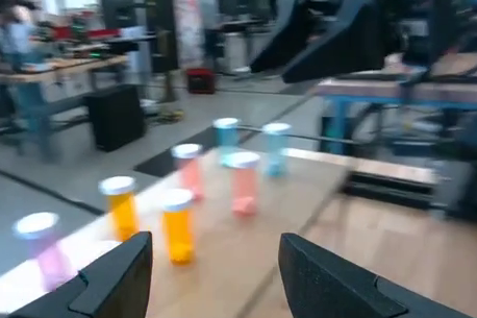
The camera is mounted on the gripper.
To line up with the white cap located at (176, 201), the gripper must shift left.
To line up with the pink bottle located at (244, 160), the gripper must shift right.
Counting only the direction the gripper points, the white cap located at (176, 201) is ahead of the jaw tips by one hundred forty-seven millimetres.
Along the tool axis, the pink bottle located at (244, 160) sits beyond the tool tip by two hundred twenty-three millimetres.
